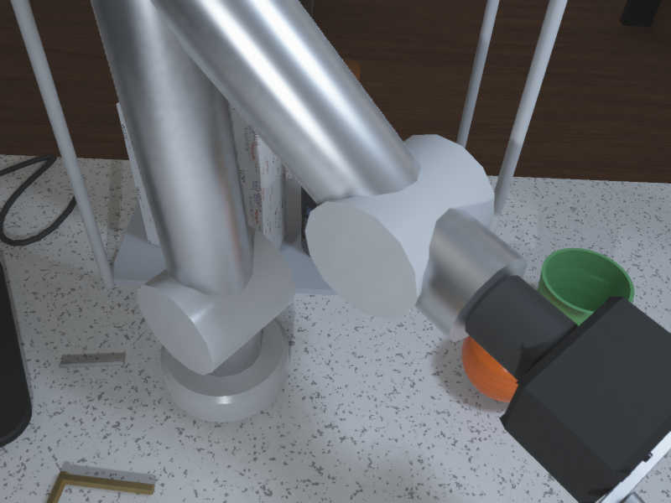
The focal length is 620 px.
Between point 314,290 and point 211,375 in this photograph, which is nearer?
point 211,375

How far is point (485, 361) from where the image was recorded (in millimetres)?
484

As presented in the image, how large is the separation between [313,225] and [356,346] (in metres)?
0.22

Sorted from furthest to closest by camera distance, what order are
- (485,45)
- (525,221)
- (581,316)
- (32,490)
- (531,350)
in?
(525,221) > (485,45) > (581,316) > (32,490) > (531,350)

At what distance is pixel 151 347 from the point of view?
543 millimetres

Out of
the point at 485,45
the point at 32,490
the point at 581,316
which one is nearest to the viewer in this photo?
the point at 32,490

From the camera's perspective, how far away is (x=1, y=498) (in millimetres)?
445

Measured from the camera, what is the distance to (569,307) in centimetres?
49.0

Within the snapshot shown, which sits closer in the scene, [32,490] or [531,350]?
[531,350]

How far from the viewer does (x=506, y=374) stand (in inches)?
18.77

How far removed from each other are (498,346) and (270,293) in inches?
7.28

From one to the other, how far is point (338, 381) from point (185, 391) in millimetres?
127

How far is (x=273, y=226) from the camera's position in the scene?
587mm

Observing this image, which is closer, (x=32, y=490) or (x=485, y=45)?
(x=32, y=490)

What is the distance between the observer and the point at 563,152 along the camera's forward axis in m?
2.30

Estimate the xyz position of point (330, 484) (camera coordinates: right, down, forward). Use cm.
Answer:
(-0.3, 17.3, 46.4)

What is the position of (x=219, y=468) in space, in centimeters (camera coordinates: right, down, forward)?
(-8.7, 16.3, 46.8)

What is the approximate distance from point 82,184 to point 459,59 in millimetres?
2511

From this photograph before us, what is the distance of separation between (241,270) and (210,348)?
0.183ft

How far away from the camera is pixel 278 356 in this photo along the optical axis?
500mm

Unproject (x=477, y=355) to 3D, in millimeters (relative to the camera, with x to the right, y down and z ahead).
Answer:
(111, 82, 489)

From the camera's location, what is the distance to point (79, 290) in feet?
1.92

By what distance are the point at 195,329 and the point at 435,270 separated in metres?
0.17
